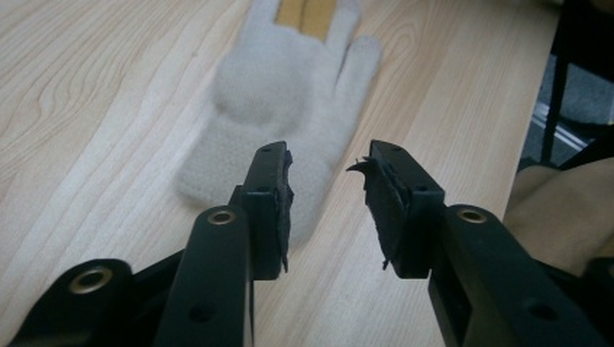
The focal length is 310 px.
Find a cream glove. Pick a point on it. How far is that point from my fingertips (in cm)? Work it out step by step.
Where the fingertips would meet: pixel (335, 191), depth ≈ 11.2 cm
Cream glove: pixel (290, 84), depth ≈ 19.7 cm
Ahead = object depth - fingertip depth = 19.7 - 11.2 = 8.5 cm
Right of the fingertips ≈ -2.0 cm
Down from the fingertips ≈ -6.2 cm
Distance = sqrt(ahead^2 + right^2 + down^2) = sqrt(8.5^2 + (-2.0)^2 + (-6.2)^2) = 10.7 cm
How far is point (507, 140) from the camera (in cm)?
23.2
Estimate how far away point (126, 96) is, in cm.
18.9
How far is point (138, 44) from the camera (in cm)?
20.4
